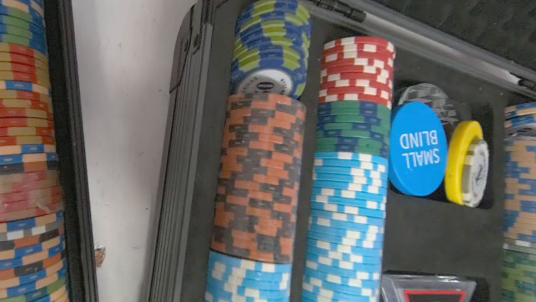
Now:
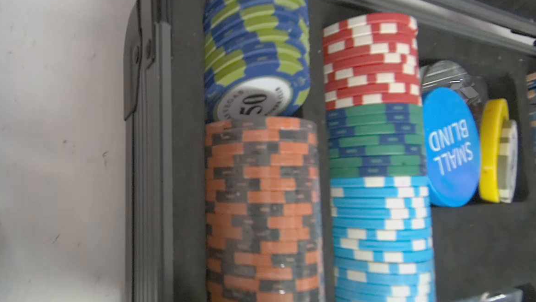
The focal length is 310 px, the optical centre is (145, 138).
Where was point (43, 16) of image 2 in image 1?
[160, 4]
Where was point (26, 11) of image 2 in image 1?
out of view
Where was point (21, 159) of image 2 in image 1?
[128, 94]
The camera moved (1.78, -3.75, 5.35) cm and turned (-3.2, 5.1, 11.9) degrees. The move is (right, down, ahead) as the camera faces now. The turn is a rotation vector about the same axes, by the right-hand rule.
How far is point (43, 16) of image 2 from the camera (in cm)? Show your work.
Match in image 1: (160, 4)
Lens distortion: small, but non-square pixels can throw off triangulation
Depth ≈ 12.9 cm
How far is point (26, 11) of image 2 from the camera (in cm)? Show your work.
Match in image 1: out of view, so can't triangulate
Depth ≈ 12.7 cm
